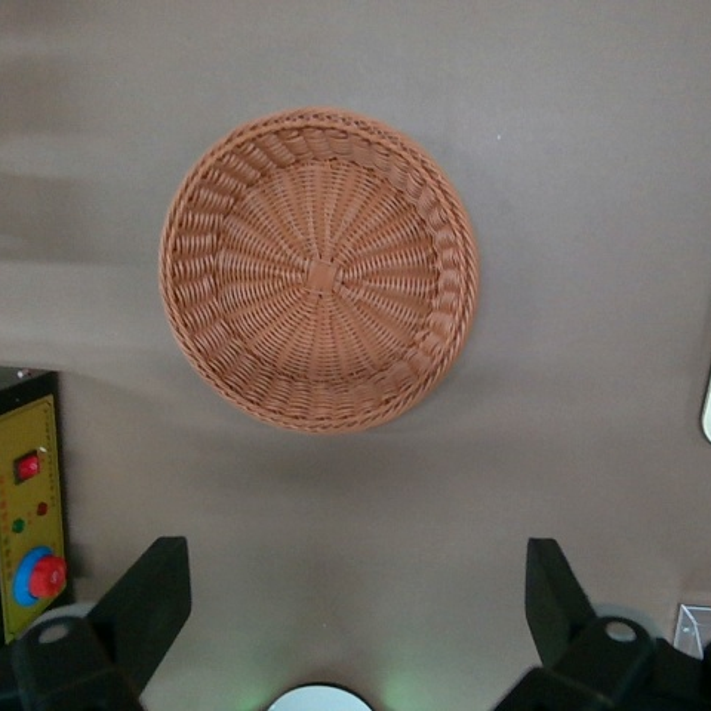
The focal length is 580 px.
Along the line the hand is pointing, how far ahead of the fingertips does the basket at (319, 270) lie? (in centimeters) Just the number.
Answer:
41.5
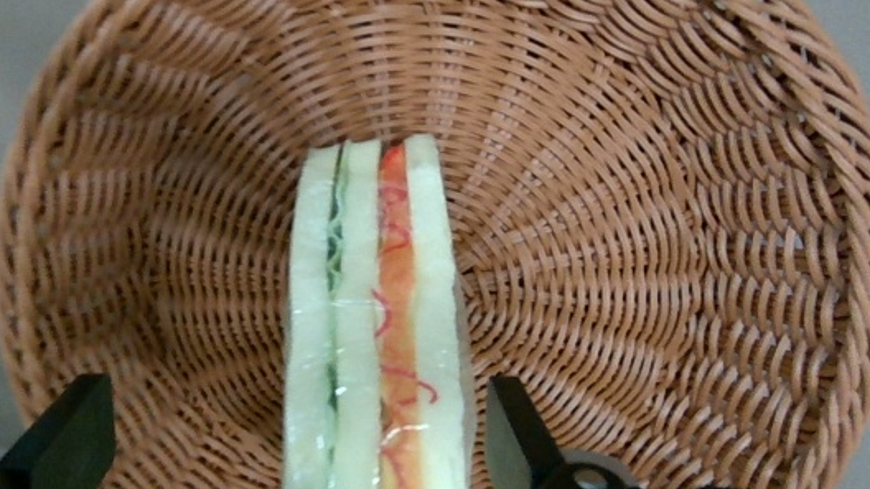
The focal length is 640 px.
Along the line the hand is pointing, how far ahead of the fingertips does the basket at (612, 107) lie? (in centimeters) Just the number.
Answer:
7.7
